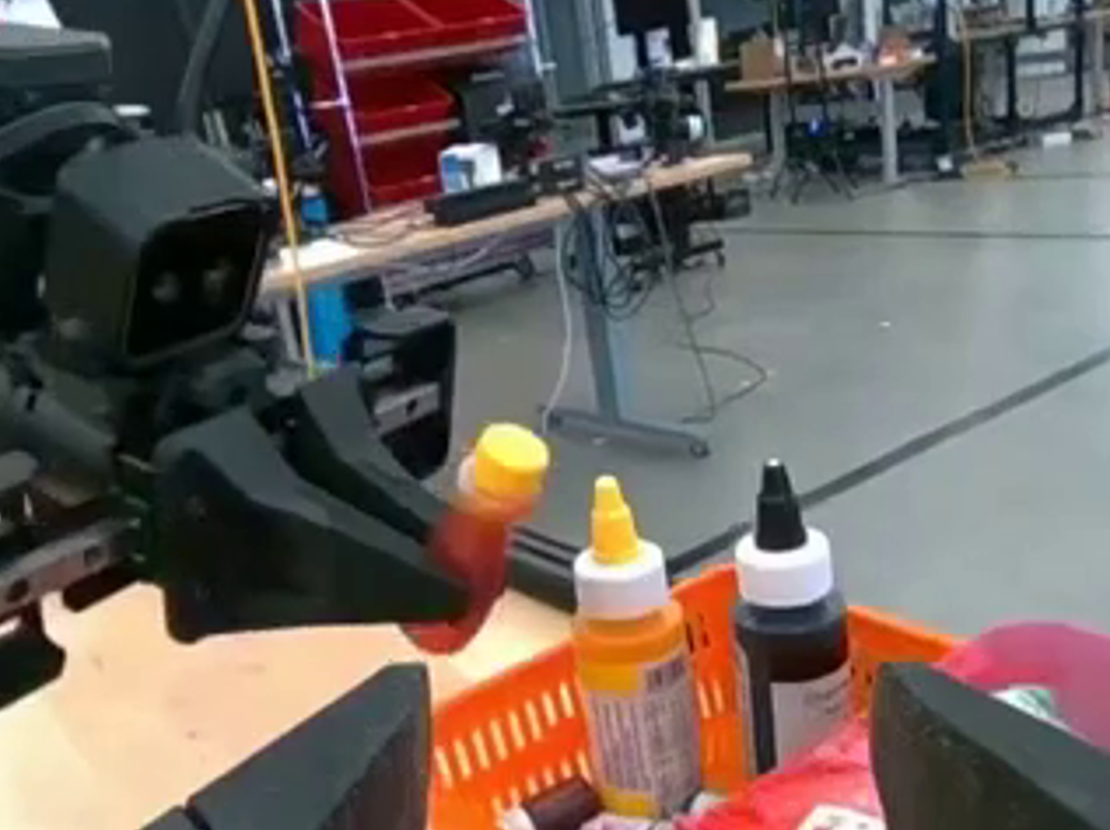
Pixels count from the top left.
Operator: Whats the length of the bottle at (628, 628)
I need it in centimeters. Round it.
Robot: 11 cm.
Operator: Can I get the width of the bottle at (628, 628) in centimeters? Round it.
Robot: 3 cm.
Operator: Can you tell how far the orange tray is from the camera in centimeters? Round it.
Robot: 37 cm.
Operator: depth from camera for the bottle at (628, 628)
I need it in centimeters. Round it.
Robot: 34 cm.
